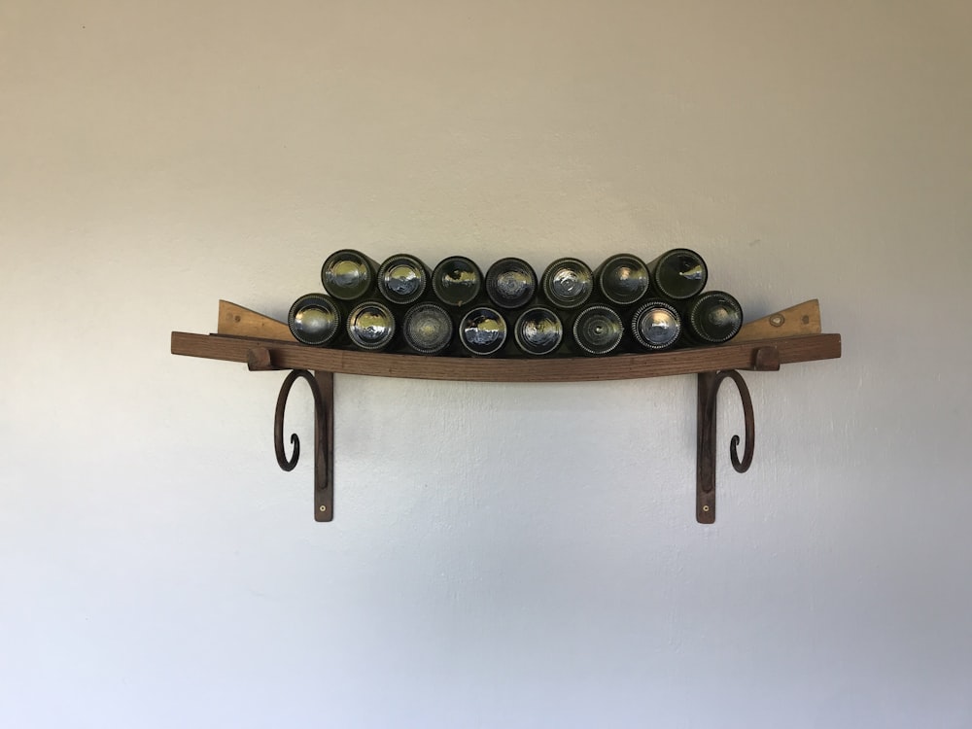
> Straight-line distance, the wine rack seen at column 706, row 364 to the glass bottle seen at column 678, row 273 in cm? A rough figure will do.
13
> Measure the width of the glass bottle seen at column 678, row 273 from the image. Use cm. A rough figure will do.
8
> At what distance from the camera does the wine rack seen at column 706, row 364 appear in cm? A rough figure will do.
86
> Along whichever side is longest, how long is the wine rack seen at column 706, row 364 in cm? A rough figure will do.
92
